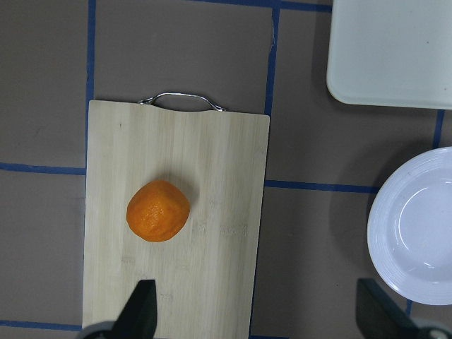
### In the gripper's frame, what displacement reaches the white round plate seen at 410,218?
0.247 meters right / 0.046 meters down / 0.307 meters forward

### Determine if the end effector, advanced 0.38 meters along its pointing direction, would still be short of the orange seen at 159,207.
no

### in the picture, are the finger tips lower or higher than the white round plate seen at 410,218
lower

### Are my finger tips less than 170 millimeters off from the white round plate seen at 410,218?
no

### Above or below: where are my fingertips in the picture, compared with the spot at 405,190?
below

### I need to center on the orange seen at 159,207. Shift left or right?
left

